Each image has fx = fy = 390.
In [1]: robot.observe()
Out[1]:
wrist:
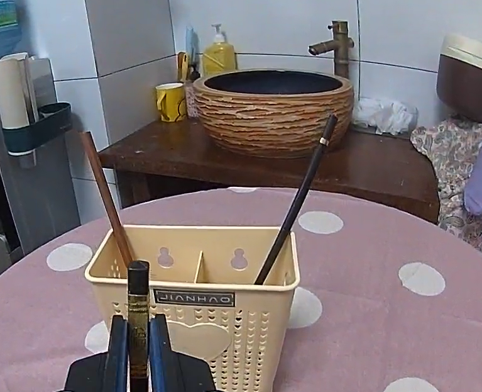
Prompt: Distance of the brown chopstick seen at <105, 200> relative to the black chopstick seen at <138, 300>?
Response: About 0.190 meters

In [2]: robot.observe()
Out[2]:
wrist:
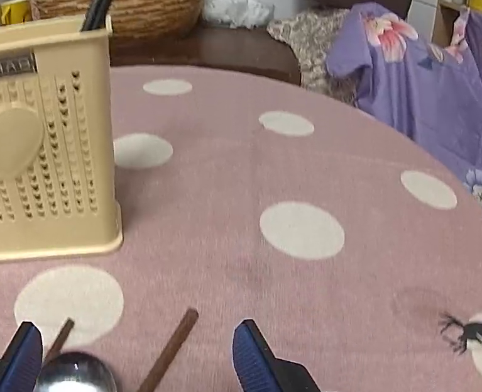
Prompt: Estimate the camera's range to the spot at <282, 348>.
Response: About 0.216 meters

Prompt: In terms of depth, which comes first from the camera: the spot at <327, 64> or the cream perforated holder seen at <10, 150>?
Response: The cream perforated holder seen at <10, 150>

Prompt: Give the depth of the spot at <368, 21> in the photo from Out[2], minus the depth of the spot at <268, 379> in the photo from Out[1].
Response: 0.378 meters

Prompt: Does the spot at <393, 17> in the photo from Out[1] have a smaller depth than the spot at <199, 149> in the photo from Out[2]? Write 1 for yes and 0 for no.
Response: 0

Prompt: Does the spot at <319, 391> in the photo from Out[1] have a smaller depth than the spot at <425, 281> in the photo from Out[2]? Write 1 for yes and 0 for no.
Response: 0

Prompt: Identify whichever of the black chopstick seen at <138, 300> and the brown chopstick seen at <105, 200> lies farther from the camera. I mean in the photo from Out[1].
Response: The brown chopstick

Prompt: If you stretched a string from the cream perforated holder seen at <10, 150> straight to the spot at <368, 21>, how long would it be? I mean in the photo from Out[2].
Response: About 0.680 meters

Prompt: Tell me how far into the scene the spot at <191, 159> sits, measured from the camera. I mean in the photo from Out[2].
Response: About 0.379 meters

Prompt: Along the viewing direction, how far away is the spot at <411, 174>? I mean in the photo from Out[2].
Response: About 0.415 meters

